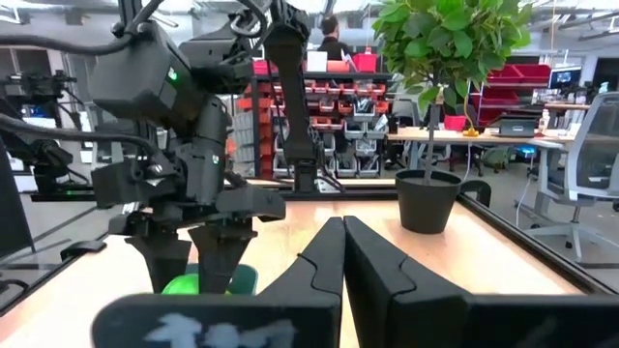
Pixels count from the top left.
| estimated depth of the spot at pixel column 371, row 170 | 2.39 metres |
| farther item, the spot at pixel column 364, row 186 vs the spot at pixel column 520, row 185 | The spot at pixel column 520, row 185 |
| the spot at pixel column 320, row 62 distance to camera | 2.31 metres |
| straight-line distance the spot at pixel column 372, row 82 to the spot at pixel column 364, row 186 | 1.59 metres |
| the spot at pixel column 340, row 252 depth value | 0.08 metres |
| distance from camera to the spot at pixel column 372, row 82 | 2.20 metres |
